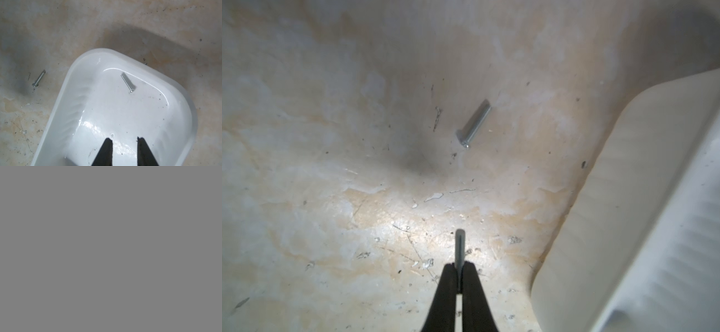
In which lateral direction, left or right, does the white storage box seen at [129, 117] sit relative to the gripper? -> In the photo, the white storage box seen at [129, 117] is found to the right of the gripper.
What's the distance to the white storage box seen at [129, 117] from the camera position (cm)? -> From the lens, the white storage box seen at [129, 117] is about 19.5 centimeters away.
